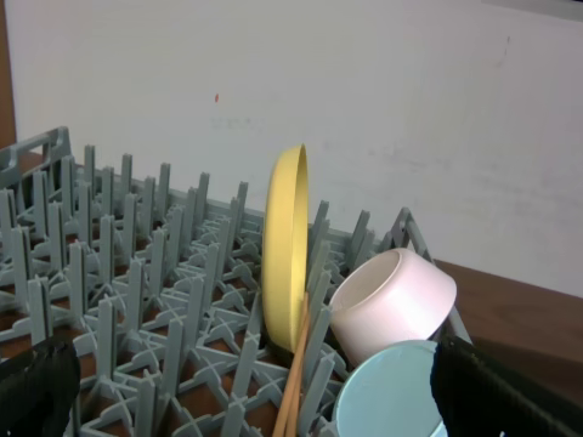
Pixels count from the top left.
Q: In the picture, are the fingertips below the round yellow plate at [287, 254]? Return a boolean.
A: true
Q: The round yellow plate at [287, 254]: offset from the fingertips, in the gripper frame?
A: right by 2.5 cm / down by 6.9 cm / forward by 16.2 cm
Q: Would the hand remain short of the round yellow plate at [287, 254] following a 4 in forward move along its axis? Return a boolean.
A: true
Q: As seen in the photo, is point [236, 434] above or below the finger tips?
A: below
